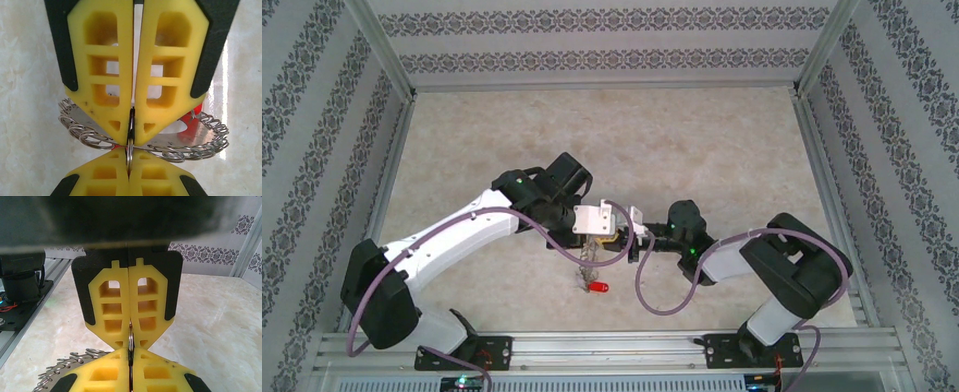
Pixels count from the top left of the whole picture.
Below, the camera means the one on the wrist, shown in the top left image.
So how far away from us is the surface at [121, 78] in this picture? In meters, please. 0.058
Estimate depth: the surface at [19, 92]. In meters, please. 0.254
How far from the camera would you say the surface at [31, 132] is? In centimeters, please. 25.6
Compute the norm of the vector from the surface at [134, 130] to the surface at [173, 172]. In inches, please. 0.9
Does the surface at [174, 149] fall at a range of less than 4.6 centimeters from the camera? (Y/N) N
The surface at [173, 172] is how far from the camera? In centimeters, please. 6.6
